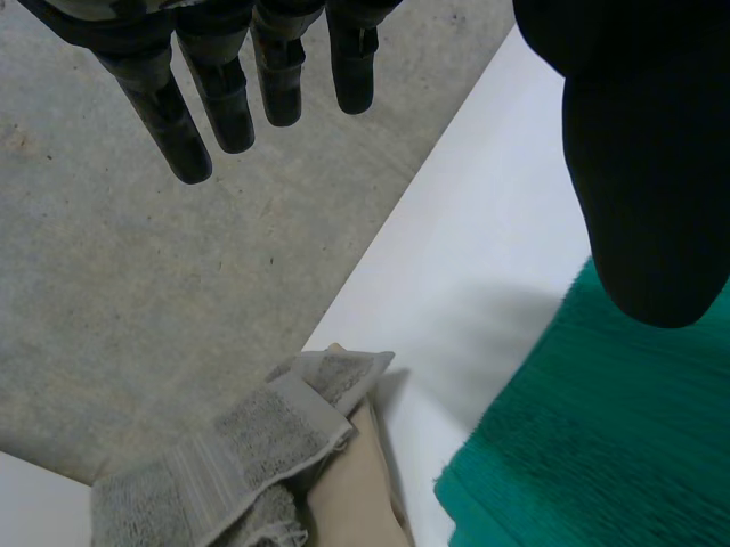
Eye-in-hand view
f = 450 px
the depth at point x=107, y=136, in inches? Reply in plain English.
The depth is 20 inches.
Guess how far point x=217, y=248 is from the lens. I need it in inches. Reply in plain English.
That's 22 inches.
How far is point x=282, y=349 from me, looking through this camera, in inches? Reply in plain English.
24 inches, roughly.
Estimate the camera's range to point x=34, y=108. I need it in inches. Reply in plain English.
19 inches.
